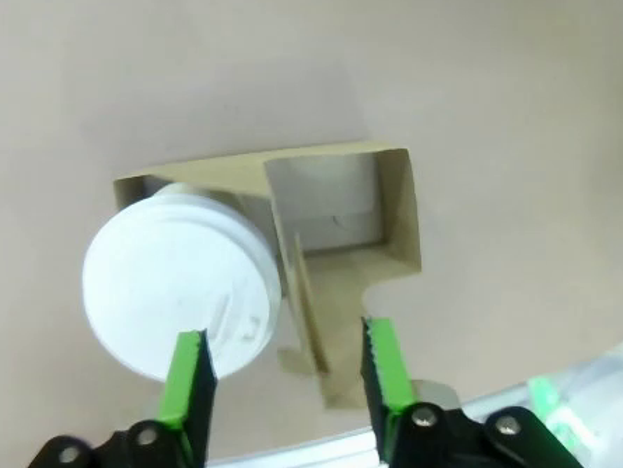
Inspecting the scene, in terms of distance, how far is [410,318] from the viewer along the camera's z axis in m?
0.42

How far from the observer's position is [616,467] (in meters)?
0.51

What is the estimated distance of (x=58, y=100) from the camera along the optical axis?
348 millimetres

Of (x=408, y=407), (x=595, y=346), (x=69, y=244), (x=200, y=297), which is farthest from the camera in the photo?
(x=595, y=346)

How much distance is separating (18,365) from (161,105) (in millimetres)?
259

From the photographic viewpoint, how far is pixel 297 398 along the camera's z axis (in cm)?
42.5

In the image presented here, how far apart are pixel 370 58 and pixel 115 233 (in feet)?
0.84

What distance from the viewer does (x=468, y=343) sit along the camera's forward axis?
0.44 m

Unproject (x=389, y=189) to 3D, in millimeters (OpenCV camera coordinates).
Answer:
(60, -33, 383)

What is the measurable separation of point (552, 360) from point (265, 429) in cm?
28.6

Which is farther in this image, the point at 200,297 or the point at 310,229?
the point at 310,229

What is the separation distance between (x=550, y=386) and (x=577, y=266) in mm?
264

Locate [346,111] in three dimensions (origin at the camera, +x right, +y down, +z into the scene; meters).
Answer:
(0.027, -0.094, 0.381)

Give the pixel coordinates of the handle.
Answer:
(305, 315)

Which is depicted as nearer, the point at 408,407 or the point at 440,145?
the point at 408,407

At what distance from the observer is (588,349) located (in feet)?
1.52

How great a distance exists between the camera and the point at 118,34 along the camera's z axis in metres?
0.34

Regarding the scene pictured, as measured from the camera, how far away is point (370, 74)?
1.239 ft
